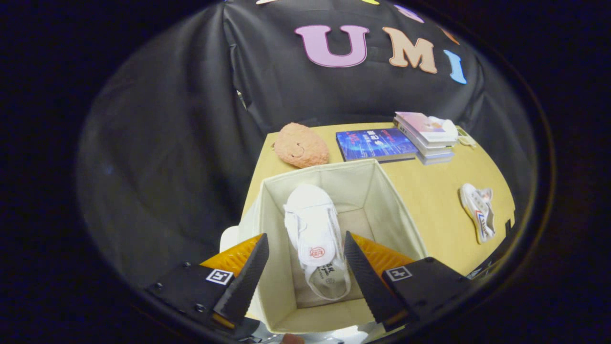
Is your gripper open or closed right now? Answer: It is open.
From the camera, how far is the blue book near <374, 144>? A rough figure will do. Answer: The depth is 467 mm.
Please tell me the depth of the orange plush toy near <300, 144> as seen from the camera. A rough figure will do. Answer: It's roughly 426 mm from the lens.
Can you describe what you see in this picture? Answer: A fisheye view shows gripper fingers over a cream fabric bin with a white shoe in it, on a yellowish surface with another shoe, some books and an orange plush toy, in front of a black backdrop with colourful letters.
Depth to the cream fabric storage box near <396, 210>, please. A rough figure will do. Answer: Depth: 194 mm.
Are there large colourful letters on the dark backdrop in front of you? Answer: Yes, there are colourful letters on the dark backdrop.
